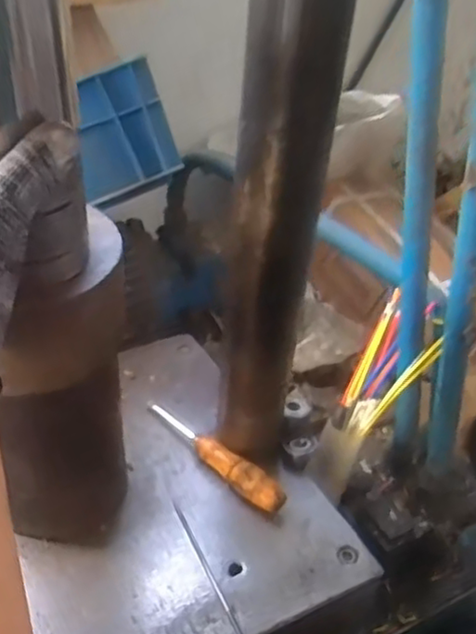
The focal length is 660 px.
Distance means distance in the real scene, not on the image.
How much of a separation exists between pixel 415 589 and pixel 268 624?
31.3 centimetres

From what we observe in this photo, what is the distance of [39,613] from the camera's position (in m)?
0.497

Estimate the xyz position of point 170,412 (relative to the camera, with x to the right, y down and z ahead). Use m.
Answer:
(-0.072, 0.103, 0.692)

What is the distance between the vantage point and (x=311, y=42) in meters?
0.442

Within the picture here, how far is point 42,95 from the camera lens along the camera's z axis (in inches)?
15.16

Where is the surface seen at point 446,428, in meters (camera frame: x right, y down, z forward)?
(0.209, 0.115, 0.663)

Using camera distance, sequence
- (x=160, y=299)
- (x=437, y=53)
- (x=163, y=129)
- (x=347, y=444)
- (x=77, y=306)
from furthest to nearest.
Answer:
(x=160, y=299) → (x=163, y=129) → (x=347, y=444) → (x=437, y=53) → (x=77, y=306)

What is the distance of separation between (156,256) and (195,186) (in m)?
0.109

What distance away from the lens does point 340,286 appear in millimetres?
1151

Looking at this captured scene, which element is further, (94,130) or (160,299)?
(160,299)

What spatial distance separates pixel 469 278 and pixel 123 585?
393mm

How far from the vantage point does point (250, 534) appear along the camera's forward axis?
0.576 metres

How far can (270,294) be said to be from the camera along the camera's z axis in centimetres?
54.1

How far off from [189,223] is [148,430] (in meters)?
0.387

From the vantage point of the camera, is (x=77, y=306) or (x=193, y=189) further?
(x=193, y=189)

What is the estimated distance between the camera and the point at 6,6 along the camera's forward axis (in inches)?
14.12

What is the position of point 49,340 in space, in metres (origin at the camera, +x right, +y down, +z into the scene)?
(-0.121, 0.018, 0.426)

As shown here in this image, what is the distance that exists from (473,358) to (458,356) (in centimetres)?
58.4

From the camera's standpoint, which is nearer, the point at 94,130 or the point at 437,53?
the point at 437,53

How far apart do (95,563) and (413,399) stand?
1.215 ft

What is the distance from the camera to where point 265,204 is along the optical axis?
494 mm

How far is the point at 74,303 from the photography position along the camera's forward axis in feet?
1.410

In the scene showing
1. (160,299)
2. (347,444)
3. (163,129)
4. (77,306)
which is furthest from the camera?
(160,299)
